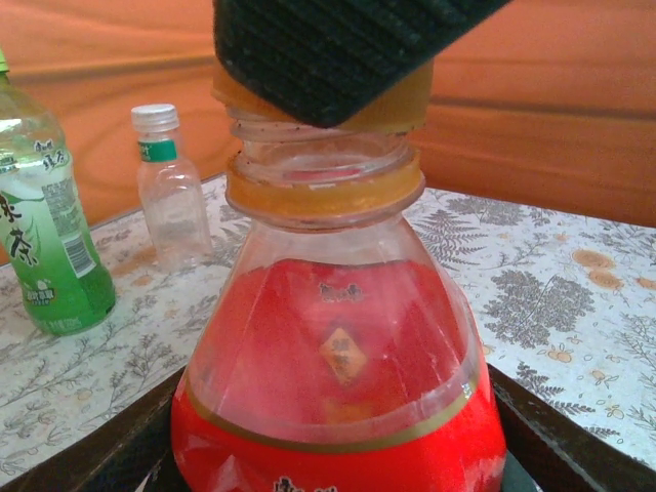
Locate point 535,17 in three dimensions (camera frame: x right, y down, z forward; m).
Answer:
(0.266, -0.292, 0.508)

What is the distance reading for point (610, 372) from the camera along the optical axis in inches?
11.45

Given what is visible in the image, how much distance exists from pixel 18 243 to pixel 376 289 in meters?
0.32

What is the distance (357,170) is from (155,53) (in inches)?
25.04

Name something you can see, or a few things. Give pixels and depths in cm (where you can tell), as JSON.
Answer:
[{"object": "green bottle", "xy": [46, 235], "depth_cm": 29.6}, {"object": "small clear bottle", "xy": [169, 195]}]

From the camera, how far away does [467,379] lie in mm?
72

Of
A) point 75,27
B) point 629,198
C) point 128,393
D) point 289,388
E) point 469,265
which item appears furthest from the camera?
point 629,198

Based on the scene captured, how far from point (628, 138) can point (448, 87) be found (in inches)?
9.67

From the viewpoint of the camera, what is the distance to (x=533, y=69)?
532 millimetres

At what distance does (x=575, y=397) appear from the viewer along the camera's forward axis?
0.893 feet

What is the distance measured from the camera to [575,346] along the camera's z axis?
315mm

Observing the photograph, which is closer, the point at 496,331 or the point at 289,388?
the point at 289,388

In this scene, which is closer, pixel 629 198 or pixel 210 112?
pixel 629 198

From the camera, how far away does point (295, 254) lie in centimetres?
7.4

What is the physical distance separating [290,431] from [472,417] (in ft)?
0.10

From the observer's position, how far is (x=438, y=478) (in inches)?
2.40

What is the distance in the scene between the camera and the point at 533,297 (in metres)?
0.37

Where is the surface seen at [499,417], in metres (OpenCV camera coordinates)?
(0.032, 0.033, 0.075)
